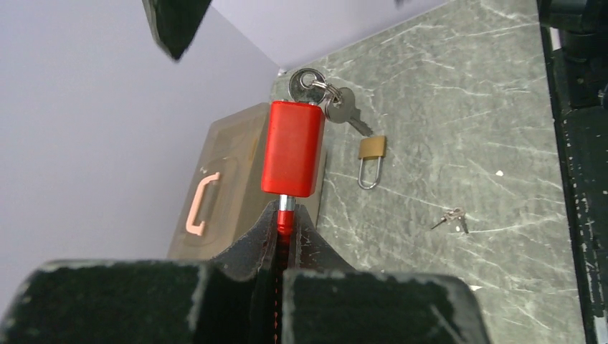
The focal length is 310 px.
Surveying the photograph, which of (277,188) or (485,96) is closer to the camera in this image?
(277,188)

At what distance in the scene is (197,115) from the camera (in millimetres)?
810

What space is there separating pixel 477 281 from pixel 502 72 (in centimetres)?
36.1

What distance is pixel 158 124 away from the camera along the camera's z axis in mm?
731

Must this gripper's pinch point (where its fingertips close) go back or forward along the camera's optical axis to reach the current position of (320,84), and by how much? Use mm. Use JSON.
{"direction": "back", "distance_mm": 35}

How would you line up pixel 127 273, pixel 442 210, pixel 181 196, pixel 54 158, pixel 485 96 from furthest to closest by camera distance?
pixel 181 196
pixel 54 158
pixel 485 96
pixel 442 210
pixel 127 273

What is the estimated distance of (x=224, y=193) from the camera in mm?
566

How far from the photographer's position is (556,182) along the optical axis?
0.423 meters

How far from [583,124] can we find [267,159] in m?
0.525

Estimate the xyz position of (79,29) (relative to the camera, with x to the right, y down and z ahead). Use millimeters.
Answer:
(-459, -296, 627)

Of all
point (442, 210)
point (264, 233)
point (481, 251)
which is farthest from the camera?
point (442, 210)

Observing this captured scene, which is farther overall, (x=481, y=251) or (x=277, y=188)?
(x=481, y=251)

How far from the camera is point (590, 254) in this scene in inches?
14.68

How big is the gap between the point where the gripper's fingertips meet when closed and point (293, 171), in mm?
52

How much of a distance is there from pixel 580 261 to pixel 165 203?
74.8 cm

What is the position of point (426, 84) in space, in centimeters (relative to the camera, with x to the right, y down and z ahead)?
(25.2, -18.2, 63.1)

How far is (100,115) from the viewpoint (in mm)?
641

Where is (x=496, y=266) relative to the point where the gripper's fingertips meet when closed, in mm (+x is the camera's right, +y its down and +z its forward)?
(276, 113, 280)

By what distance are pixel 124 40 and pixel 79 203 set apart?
0.372 meters

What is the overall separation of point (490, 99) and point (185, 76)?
0.691 m

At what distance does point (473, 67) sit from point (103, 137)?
750 mm

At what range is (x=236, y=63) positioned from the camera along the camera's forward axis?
922mm

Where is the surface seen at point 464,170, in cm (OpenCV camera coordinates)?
(26.7, -0.5, 51.1)

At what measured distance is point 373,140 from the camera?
2.102 feet

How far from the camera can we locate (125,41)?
2.268 ft

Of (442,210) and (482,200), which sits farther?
(442,210)

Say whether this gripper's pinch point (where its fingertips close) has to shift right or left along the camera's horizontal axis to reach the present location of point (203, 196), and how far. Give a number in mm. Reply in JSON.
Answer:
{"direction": "left", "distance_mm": 185}
